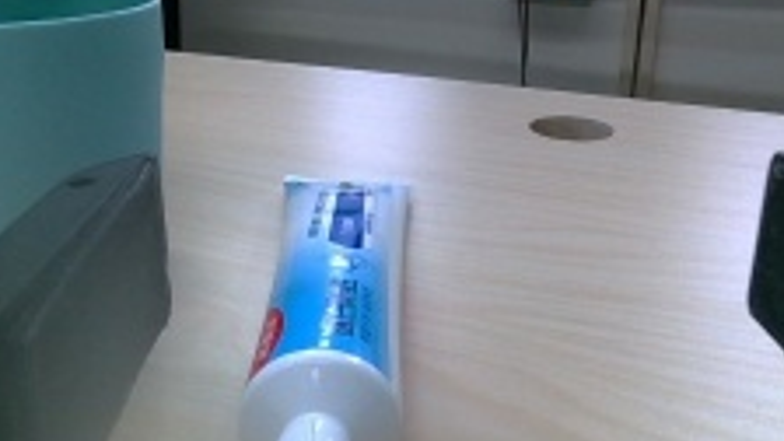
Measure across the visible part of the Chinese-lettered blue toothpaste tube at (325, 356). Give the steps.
Real span ≈ 3.4 cm
Edges: (255, 355), (398, 359)
Span in the image = √((398 − 255)² + (359 − 355)²) = 143 px
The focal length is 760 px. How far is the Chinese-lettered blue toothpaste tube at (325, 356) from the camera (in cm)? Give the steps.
Distance = focal length × real span ÷ span in the image = 760 × 3.4 ÷ 143 = 18.1 cm
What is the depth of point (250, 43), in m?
1.716
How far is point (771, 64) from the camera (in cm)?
137.0
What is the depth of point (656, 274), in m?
0.283
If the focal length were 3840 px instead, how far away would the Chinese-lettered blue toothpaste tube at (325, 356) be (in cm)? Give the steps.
Distance = focal length × real span ÷ span in the image = 3840 × 3.4 ÷ 143 = 91.3 cm
